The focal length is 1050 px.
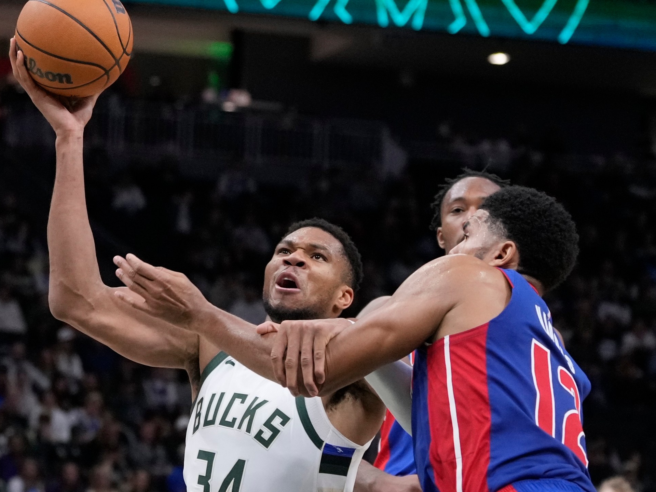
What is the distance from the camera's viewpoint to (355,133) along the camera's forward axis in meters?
17.1

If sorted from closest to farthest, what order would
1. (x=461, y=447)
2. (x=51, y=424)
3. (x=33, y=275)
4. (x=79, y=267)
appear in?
(x=461, y=447), (x=79, y=267), (x=51, y=424), (x=33, y=275)

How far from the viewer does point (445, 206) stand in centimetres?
450

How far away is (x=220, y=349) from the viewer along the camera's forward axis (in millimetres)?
3117

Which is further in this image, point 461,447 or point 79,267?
point 79,267

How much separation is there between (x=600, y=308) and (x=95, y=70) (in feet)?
40.5

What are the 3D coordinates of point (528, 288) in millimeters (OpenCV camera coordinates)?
(545, 117, 2878)

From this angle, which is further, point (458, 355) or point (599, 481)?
point (599, 481)

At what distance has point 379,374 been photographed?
10.0 feet

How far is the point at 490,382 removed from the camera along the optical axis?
8.88ft

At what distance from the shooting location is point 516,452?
2.64 metres

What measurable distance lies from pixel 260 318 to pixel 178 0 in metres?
3.90

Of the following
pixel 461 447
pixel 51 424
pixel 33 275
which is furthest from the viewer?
pixel 33 275

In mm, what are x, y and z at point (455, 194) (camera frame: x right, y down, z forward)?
(537, -214, 4431)

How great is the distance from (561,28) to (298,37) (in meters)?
7.11

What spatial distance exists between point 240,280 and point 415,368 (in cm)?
1052

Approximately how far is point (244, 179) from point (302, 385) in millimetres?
13097

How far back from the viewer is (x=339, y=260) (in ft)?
13.2

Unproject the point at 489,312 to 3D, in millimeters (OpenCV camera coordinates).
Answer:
(423, 174, 2764)

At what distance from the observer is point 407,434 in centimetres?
406

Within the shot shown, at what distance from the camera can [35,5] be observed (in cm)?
369

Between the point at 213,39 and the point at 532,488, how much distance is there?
17.6 metres

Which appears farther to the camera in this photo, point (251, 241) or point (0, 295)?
point (251, 241)
